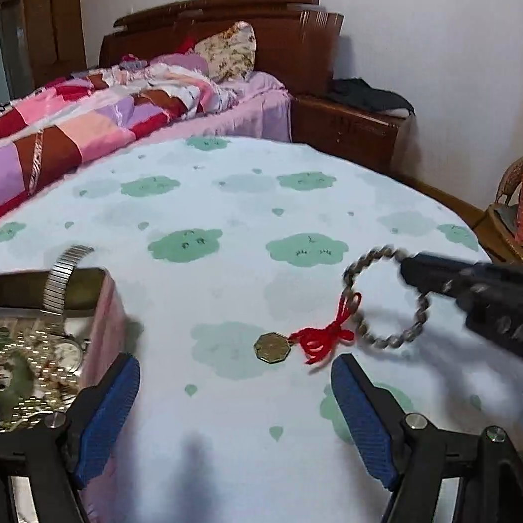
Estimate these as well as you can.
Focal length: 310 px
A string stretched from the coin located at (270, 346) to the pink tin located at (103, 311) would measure 107 mm.
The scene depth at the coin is 197 mm.
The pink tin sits 163 mm from the camera.
